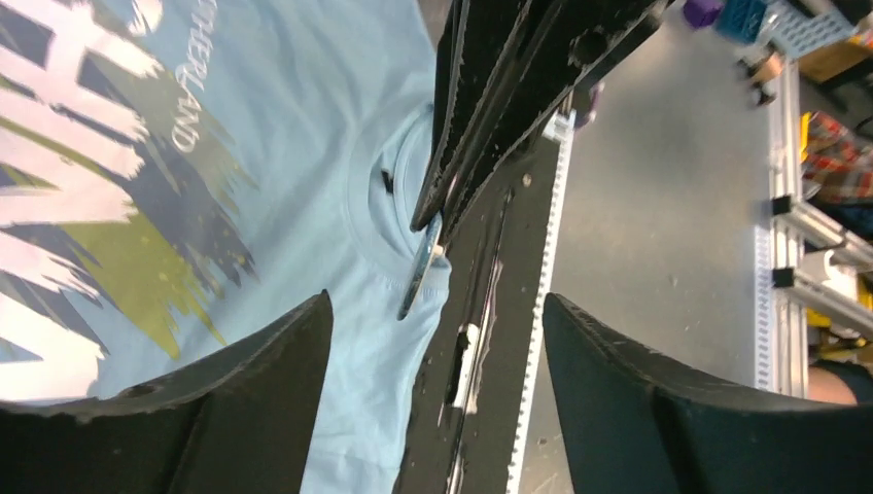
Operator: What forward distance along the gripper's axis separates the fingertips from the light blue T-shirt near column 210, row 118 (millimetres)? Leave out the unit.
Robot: 201
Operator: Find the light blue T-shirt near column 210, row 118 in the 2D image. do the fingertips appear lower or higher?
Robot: lower
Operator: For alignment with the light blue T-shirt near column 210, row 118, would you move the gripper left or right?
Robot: left
